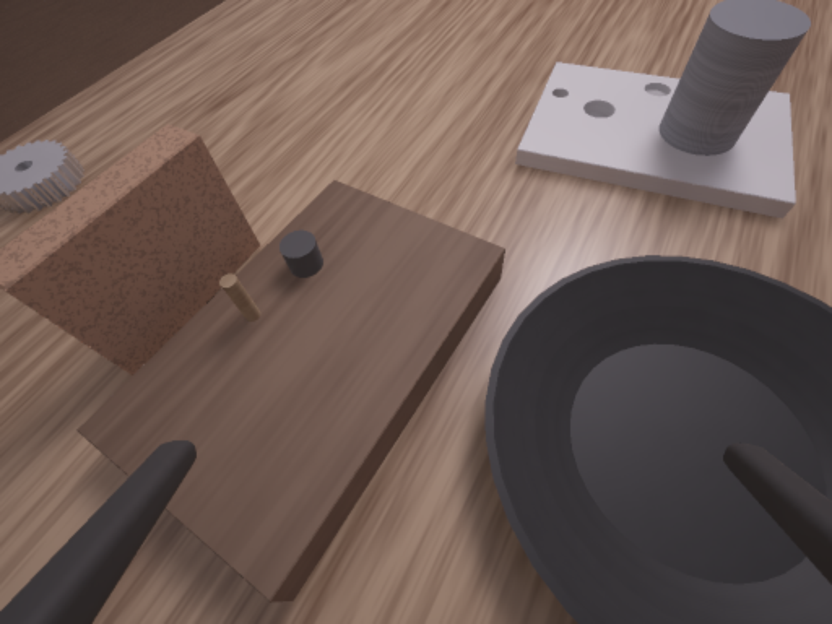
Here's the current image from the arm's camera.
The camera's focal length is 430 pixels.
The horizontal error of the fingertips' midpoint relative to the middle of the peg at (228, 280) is 0.114 m.
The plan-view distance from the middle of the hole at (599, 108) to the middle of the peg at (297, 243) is 0.209 m.
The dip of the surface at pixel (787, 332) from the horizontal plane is 33 deg.
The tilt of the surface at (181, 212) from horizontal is 90 deg.
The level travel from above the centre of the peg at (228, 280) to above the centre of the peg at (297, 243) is 0.034 m.
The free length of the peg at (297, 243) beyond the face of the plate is 0.014 m.
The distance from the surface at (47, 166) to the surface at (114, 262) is 0.165 m.
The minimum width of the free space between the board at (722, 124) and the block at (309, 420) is 0.084 m.
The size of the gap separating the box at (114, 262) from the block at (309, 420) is 0.019 m.
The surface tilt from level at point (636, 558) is 26 deg.
